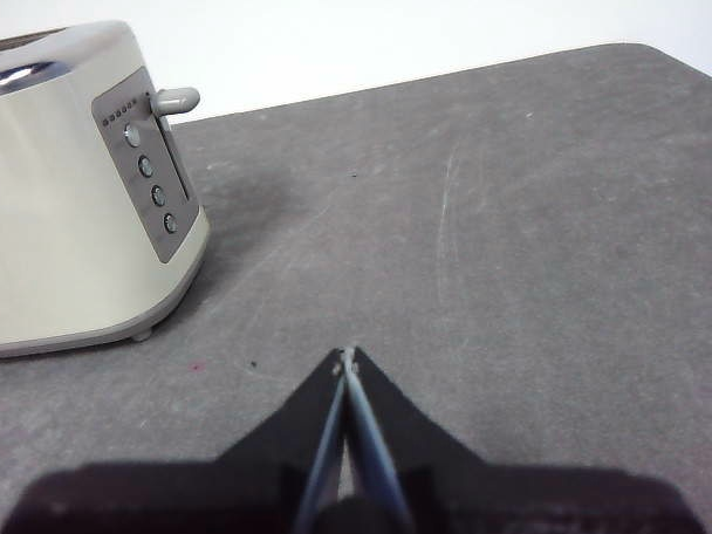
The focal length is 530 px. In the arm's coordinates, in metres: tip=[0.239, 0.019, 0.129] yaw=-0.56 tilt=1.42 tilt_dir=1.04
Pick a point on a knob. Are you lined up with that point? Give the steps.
Knob: pixel (169, 102)
Going straight down, the gripper lands: below the image
Gap right in the image ≈ -0.113 m
Gap up in the image ≈ 0.252 m
Image right, in the arm's axes = (cos(yaw), sin(yaw)) = (cos(-0.56), sin(-0.56)) = (0.847, -0.531)
Image up, in the arm's axes = (-sin(yaw), cos(yaw)) = (0.531, 0.847)
Move = gap right × image right + gap up × image up = -0.113 × (0.847, -0.531) + 0.252 × (0.531, 0.847) = (0.038, 0.273) m
Goal = tip + move = (0.239, 0.019) + (0.038, 0.273) = (0.277, 0.292) m
Length of the move = √(0.038² + 0.273²) = 0.276 m
Lined up (within 0.02 m)? 0.276 ≥ 0.02, so no
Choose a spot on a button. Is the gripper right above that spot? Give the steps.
Button: pixel (130, 131)
Going straight down, the gripper lands: below the image
Gap right in the image ≈ -0.132 m
Gap up in the image ≈ 0.226 m
Image right, in the arm's axes = (cos(yaw), sin(yaw)) = (cos(-0.56), sin(-0.56)) = (0.847, -0.531)
Image up, in the arm's axes = (-sin(yaw), cos(yaw)) = (0.531, 0.847)
Move = gap right × image right + gap up × image up = -0.132 × (0.847, -0.531) + 0.226 × (0.531, 0.847) = (0.008, 0.262) m
Goal = tip + move = (0.239, 0.019) + (0.008, 0.262) = (0.247, 0.281) m
Length of the move = √(0.008² + 0.262²) = 0.262 m
Lined up (within 0.02 m)? 0.262 ≥ 0.02, so no
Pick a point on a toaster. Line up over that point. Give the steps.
Toaster: pixel (88, 226)
Going straight down, the gripper lands: below the image
Gap right in the image ≈ -0.155 m
Gap up in the image ≈ 0.179 m
Image right, in the arm's axes = (cos(yaw), sin(yaw)) = (cos(-0.56), sin(-0.56)) = (0.847, -0.531)
Image up, in the arm's axes = (-sin(yaw), cos(yaw)) = (0.531, 0.847)
Move = gap right × image right + gap up × image up = -0.155 × (0.847, -0.531) + 0.179 × (0.531, 0.847) = (-0.036, 0.234) m
Goal = tip + move = (0.239, 0.019) + (-0.036, 0.234) = (0.203, 0.253) m
Length of the move = √((-0.036)² + 0.234²) = 0.237 m
Lined up before the move (within 0.02 m)? 0.237 ≥ 0.02, so no
